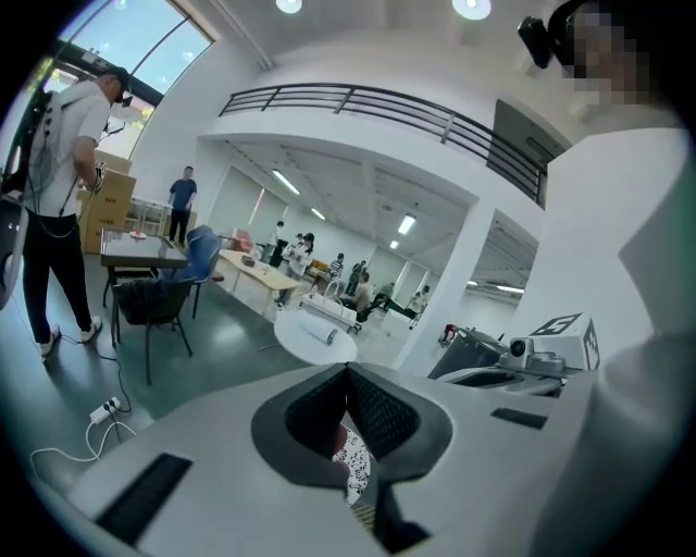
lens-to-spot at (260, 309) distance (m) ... 2.64
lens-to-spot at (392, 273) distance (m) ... 5.34
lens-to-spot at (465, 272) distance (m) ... 1.50
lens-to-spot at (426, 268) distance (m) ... 5.18
